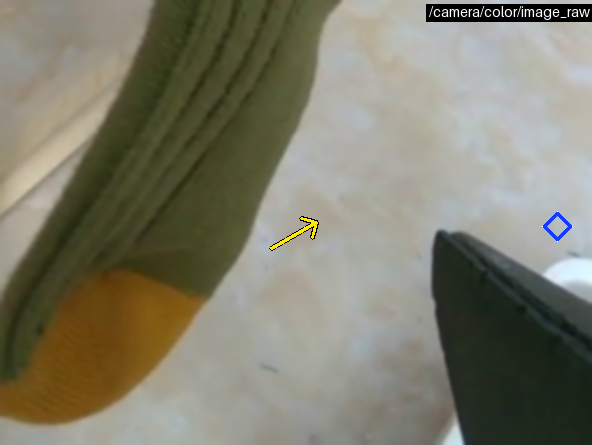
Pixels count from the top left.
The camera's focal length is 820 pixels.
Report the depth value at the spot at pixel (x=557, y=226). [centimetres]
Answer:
38.3
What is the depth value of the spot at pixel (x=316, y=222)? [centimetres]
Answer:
36.2
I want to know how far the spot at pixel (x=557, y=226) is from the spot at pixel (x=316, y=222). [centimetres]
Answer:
10.9
